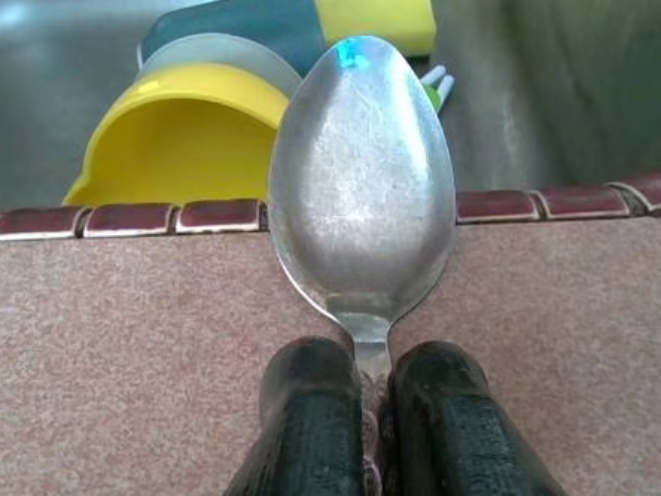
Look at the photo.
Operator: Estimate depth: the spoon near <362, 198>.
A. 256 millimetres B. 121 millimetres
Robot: B
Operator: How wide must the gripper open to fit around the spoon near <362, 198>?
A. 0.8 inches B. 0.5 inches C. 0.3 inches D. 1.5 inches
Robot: D
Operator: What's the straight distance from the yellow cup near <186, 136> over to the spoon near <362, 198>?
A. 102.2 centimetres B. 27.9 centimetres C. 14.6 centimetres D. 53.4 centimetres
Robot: C
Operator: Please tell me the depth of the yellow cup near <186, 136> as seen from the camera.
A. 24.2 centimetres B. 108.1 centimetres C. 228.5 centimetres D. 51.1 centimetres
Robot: A
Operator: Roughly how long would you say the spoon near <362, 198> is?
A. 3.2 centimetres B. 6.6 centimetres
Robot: B
